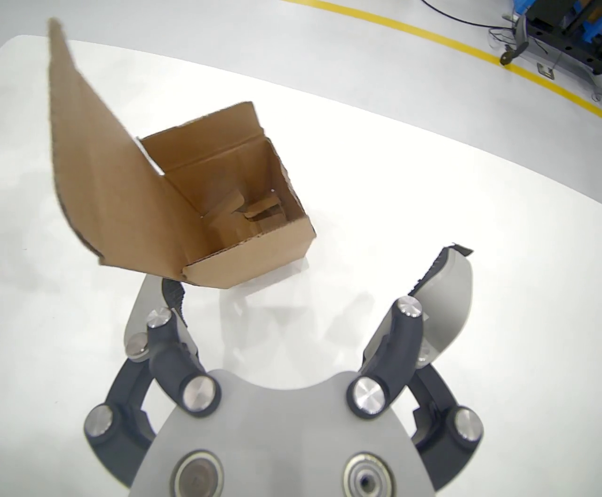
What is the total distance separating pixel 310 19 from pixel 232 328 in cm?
172.1

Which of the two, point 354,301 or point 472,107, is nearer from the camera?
point 354,301

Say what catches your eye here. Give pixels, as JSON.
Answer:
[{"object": "brown corrugated carton", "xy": [226, 212]}]

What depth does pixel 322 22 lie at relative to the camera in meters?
1.23

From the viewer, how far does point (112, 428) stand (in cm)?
5.6

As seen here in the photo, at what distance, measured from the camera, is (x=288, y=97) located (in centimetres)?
26.9

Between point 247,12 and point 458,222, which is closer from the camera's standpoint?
point 458,222

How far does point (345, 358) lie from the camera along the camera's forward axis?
0.20 m

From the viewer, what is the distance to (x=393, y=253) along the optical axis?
0.22 meters

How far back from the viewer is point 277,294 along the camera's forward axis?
20.8 cm

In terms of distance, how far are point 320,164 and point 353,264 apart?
0.376ft

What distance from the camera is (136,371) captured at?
0.07 m

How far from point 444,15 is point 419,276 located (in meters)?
2.09

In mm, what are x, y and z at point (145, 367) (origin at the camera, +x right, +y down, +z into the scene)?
(-52, 45, 75)

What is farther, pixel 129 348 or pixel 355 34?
pixel 355 34

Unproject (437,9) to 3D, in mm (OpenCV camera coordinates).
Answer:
(985, -1571, 1350)

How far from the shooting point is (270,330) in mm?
200

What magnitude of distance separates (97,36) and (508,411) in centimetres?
215.6
